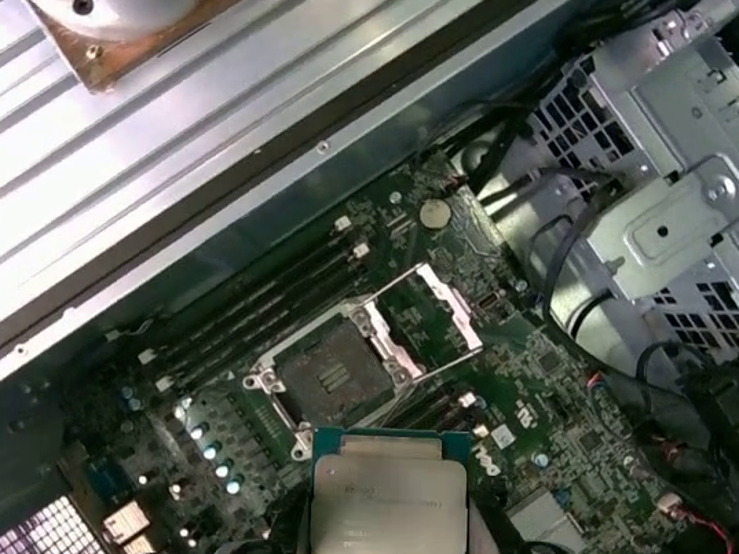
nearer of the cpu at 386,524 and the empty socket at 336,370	The cpu
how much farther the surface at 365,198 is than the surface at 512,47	11.7 centimetres
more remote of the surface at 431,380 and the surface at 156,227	The surface at 431,380
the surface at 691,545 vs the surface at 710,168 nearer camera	The surface at 710,168
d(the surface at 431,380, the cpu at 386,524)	21.0 centimetres
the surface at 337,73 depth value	38.9 centimetres
